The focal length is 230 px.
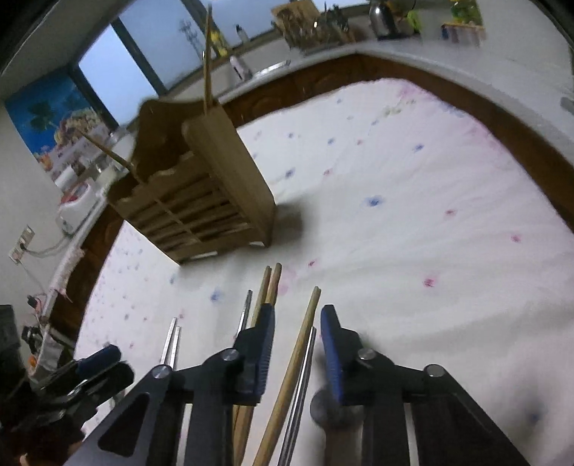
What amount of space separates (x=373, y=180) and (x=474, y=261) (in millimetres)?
124

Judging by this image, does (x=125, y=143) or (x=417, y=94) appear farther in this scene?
(x=125, y=143)

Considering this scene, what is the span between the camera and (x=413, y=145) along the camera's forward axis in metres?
0.221

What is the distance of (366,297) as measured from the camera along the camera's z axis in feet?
0.471

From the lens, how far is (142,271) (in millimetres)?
305

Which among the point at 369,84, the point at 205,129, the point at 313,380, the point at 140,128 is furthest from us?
the point at 369,84

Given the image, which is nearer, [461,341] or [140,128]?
[461,341]

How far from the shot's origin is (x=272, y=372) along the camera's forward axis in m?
0.136

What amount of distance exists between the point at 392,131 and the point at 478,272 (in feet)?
0.691

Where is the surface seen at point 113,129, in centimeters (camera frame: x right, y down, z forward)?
(-165.1, -101.8, 159.3)

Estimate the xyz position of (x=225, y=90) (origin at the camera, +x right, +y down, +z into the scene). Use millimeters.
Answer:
(-413, -952, 1296)

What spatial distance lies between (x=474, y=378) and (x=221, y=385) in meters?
0.129

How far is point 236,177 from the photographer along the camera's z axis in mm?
187

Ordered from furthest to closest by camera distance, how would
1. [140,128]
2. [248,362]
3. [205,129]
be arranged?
[140,128] → [205,129] → [248,362]

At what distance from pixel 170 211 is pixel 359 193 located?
0.177 meters

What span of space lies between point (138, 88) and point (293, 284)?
7.280ft

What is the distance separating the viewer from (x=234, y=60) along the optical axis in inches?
45.33

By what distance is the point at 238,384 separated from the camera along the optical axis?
68mm

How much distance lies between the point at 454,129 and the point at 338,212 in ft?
0.628

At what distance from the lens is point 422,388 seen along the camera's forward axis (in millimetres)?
58

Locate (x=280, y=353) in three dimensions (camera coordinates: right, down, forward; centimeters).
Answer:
(-0.5, 8.2, 14.4)

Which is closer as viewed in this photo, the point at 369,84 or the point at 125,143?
the point at 369,84

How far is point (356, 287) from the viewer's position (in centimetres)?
15.1
